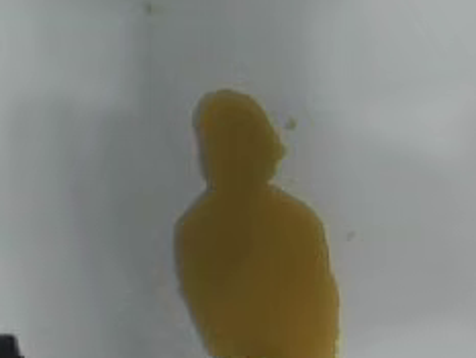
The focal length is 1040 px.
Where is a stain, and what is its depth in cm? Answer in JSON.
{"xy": [260, 291], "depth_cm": 28.9}
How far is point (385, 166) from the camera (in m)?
0.287
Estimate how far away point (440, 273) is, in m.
0.279
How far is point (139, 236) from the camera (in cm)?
30.4
